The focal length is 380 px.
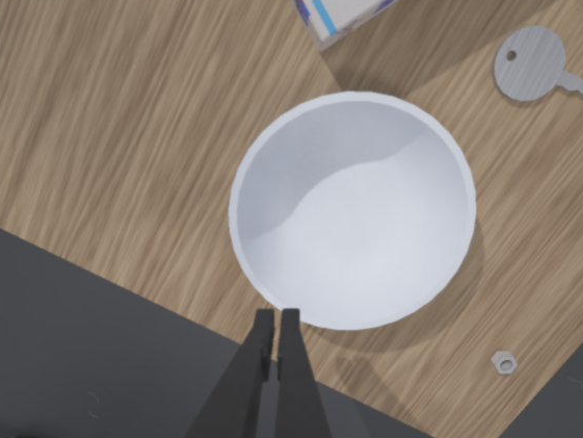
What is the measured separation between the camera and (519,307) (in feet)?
0.60

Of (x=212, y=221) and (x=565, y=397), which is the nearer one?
(x=212, y=221)

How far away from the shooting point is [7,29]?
154 millimetres

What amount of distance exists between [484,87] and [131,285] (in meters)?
0.18

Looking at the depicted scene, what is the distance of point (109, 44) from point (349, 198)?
11.5 centimetres

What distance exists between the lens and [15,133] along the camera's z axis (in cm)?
16.6

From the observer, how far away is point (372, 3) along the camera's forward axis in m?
0.12

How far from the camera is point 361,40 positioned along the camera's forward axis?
0.15 meters

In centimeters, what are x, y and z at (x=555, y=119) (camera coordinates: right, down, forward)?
(11.1, -4.2, 15.8)

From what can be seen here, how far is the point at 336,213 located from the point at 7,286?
0.524 feet

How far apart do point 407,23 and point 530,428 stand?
8.43 inches

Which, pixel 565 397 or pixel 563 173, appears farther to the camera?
pixel 565 397

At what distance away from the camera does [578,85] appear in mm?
151

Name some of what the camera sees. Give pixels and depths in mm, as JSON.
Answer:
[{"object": "bowl", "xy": [352, 210], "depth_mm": 167}, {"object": "nut", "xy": [506, 365], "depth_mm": 189}, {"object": "key", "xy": [534, 66], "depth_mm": 149}]

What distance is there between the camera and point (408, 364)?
19.2 cm

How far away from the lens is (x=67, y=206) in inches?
6.84

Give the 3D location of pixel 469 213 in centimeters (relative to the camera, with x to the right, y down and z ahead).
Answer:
(6.7, -0.2, 14.2)
